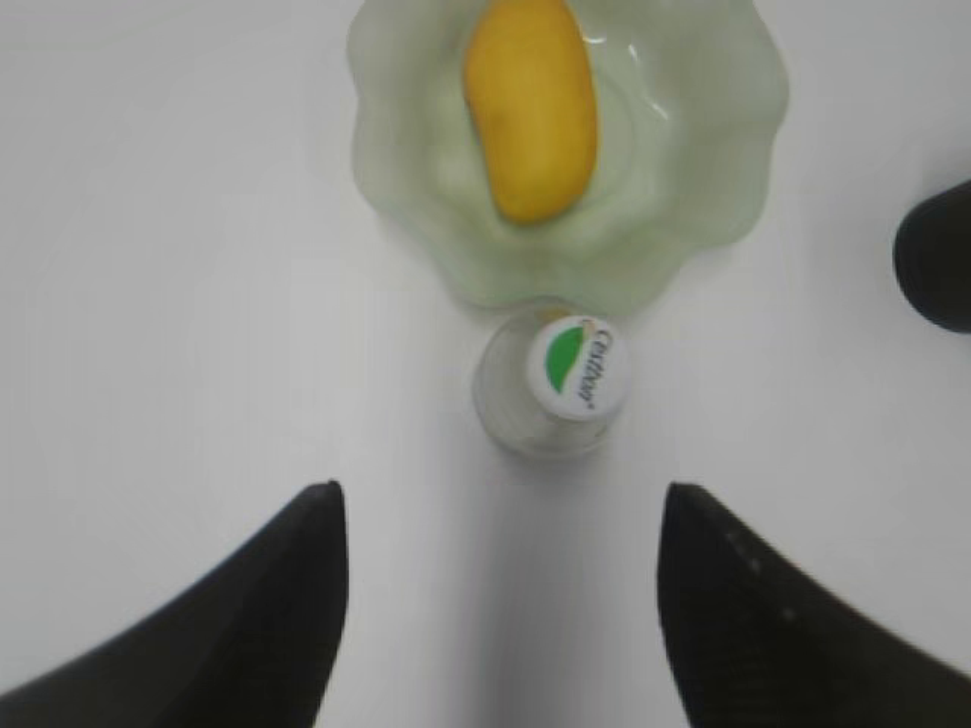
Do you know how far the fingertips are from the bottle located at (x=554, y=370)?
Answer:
4.3 inches.
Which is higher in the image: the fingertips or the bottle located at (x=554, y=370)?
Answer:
The bottle located at (x=554, y=370).
